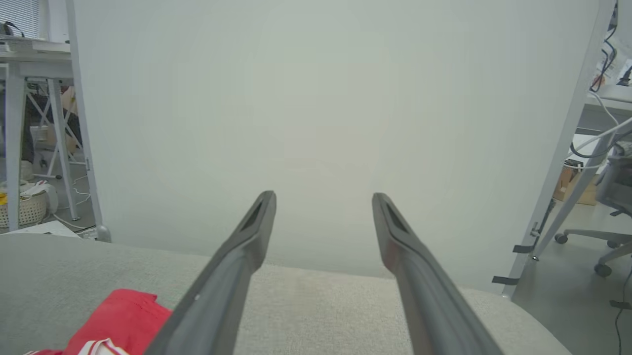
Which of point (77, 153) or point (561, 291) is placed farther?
point (77, 153)

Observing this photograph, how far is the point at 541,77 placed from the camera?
1.453 ft

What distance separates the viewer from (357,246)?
0.584 m

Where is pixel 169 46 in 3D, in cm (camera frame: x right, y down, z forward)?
(-32.6, -29.2, 53.3)

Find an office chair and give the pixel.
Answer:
[607,236]

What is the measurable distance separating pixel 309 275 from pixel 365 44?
447 mm

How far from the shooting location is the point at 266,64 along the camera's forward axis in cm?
51.0

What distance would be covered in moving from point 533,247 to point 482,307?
0.278m

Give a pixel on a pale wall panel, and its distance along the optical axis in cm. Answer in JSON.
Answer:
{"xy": [316, 123], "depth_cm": 52.5}

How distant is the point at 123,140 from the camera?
0.614m

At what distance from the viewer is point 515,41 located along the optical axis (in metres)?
0.433

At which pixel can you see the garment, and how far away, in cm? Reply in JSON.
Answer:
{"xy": [118, 318], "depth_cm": 25.1}

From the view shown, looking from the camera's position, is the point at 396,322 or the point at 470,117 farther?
the point at 470,117

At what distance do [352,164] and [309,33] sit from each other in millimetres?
281

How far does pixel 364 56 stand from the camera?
18.82 inches

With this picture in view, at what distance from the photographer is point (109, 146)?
2.053ft

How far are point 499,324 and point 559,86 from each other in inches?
17.55

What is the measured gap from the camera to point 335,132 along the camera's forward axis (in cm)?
52.4

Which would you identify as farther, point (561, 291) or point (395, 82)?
point (561, 291)

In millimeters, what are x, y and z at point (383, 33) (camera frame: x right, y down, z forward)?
(131, -277, 463)
